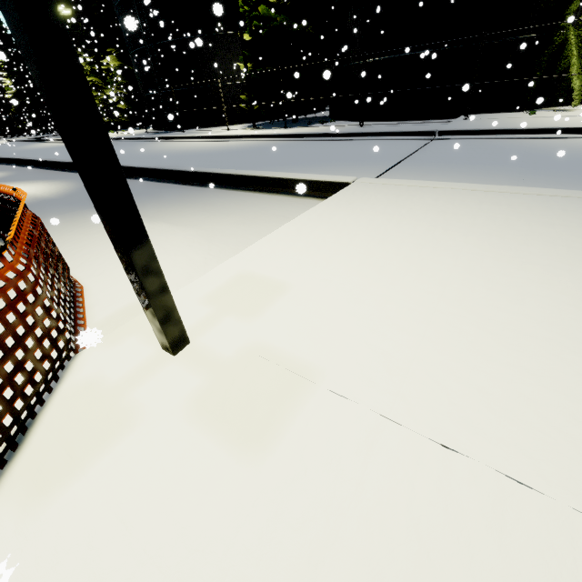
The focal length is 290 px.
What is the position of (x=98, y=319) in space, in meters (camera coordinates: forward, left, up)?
(3.21, 2.12, -0.32)

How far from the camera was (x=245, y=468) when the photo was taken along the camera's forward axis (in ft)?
5.39

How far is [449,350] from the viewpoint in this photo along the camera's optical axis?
221 centimetres

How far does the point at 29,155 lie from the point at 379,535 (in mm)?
29156

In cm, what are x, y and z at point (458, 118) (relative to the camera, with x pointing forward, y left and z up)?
(1376, -793, 815)

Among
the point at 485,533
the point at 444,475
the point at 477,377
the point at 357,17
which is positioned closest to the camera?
the point at 485,533

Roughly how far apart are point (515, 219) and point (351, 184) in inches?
123

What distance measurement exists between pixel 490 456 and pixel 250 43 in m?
29.6

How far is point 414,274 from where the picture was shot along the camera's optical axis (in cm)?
312

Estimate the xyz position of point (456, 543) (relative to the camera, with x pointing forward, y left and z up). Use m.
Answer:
(1.30, -0.74, -1.13)

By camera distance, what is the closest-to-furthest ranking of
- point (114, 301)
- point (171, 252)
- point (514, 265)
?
point (514, 265)
point (114, 301)
point (171, 252)

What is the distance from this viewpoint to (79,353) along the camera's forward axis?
2.58 metres

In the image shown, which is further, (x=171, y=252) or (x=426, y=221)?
(x=171, y=252)

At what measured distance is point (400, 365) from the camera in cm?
216

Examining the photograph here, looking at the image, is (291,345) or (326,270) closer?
(291,345)

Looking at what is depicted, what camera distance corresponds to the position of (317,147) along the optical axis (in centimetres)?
1219

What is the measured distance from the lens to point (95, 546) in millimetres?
1415

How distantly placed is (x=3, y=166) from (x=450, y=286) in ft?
86.9

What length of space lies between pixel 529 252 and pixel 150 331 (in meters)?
4.12

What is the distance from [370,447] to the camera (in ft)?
5.51

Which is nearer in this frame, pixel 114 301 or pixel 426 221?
pixel 114 301

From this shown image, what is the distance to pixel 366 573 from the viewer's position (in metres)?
1.25

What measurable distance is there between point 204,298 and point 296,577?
93.7 inches
